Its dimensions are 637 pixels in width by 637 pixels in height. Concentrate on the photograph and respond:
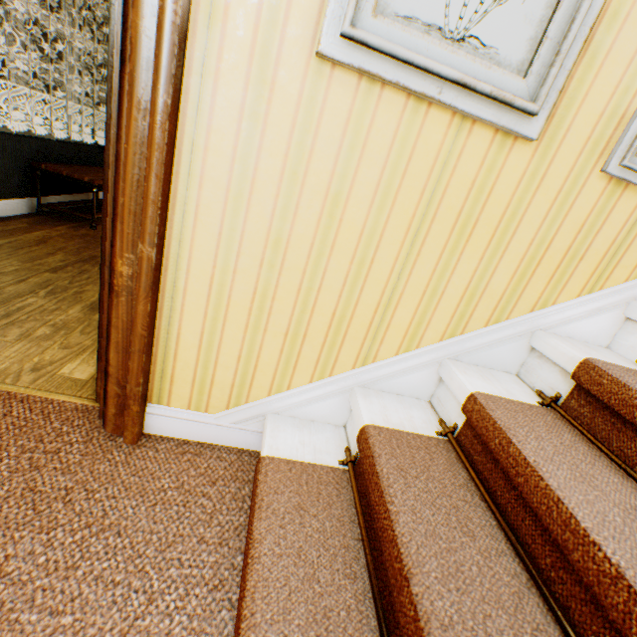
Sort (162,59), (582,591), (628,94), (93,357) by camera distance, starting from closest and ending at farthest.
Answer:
(582,591)
(162,59)
(628,94)
(93,357)

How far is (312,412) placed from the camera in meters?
1.47

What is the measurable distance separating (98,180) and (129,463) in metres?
3.50

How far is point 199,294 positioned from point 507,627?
126cm

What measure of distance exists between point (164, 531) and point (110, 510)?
21 cm

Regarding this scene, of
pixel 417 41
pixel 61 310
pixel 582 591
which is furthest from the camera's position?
pixel 61 310

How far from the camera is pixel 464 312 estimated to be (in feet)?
4.33

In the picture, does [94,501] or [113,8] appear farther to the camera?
[94,501]

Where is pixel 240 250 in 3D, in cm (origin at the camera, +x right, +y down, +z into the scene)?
(-28, -25, 115)

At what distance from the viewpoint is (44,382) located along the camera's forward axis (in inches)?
60.1

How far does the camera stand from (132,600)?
36.2 inches

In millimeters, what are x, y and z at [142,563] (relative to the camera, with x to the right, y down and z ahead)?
(-554, 774, 1005)

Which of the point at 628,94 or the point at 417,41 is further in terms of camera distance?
the point at 628,94

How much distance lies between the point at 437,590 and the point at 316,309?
896 millimetres

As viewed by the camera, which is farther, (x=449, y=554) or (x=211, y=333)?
(x=211, y=333)

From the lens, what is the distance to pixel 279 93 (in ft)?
3.18

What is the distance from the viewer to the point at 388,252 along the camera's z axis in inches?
47.1

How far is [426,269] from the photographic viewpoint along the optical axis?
4.05 feet

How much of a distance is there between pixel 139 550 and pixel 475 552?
1020mm

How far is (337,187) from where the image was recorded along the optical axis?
1.09 m

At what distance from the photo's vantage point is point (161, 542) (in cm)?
107

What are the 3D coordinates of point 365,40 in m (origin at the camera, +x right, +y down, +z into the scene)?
(0.13, -0.77, 0.88)

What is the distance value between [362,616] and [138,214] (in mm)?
1341
